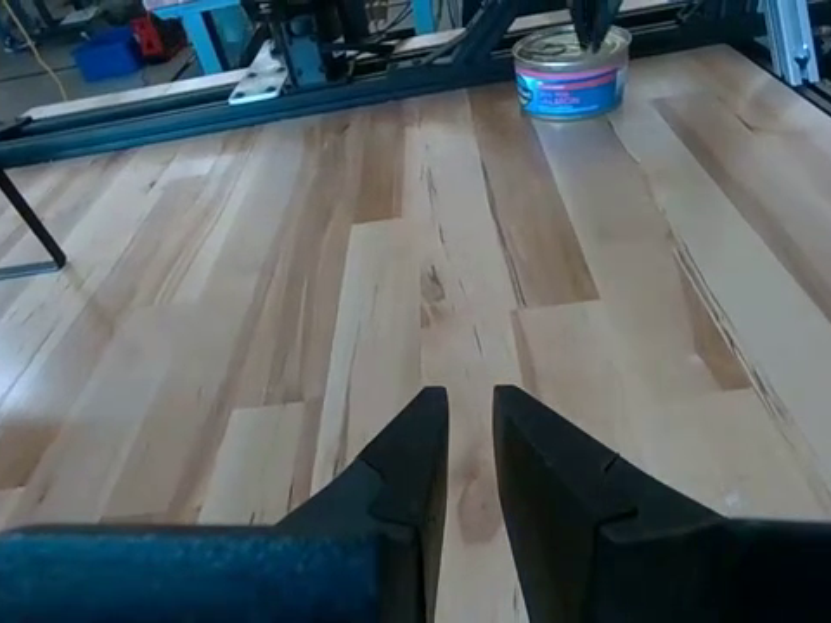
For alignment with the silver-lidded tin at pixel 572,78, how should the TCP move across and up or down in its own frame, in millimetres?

Go 95 millimetres right and 79 millimetres up.

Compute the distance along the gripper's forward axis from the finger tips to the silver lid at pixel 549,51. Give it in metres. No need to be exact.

Roughly 0.36 metres.

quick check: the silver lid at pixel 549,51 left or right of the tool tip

Looks like right.

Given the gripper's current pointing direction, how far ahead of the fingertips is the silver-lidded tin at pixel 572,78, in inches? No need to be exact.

13 inches in the pointing direction.

